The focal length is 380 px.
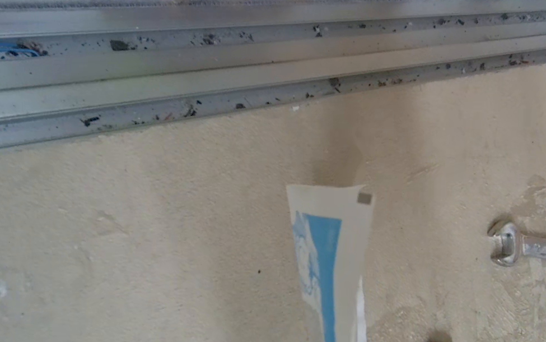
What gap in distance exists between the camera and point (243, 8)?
0.721 feet

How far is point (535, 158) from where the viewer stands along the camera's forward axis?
0.760 feet

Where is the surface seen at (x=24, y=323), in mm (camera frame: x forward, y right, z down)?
(139, -82, 49)

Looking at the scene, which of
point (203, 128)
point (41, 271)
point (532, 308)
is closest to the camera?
point (41, 271)

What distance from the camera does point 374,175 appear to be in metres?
0.188

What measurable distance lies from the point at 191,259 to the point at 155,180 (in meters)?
0.032

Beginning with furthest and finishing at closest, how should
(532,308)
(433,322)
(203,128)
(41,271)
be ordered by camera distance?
(532,308)
(433,322)
(203,128)
(41,271)

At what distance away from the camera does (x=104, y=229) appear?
0.489 feet

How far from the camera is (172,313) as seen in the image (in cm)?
15.2

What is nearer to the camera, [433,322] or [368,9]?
[433,322]

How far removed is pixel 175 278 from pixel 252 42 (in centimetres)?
12.9

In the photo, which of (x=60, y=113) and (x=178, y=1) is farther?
(x=178, y=1)

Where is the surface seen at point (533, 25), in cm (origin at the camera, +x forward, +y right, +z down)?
(31.1, 23.2, -12.1)

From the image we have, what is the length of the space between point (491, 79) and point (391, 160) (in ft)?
0.312

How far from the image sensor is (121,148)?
0.153 m

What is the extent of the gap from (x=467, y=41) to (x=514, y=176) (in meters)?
0.108

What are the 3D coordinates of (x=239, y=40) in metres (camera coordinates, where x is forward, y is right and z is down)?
(0.220, -0.016, -0.066)

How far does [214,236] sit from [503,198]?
18.0 centimetres

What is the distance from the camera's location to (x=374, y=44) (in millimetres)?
247

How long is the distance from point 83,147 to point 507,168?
229mm

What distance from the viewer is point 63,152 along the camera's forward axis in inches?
5.83

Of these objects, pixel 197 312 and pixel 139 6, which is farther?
pixel 139 6

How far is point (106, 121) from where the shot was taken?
6.33 inches
